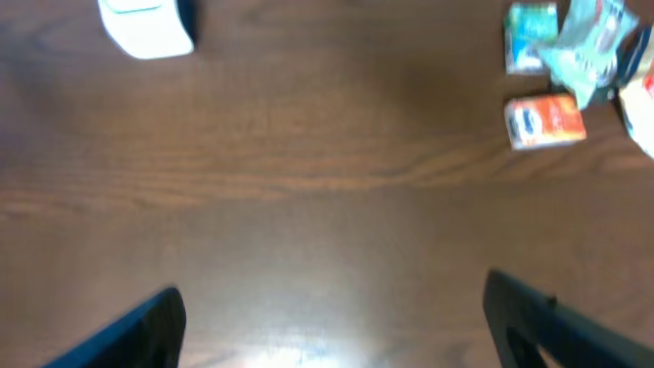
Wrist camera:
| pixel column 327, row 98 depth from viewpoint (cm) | 42.2 |
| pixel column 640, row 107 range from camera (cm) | 35.3 |
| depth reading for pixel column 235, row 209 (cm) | 41.1 |
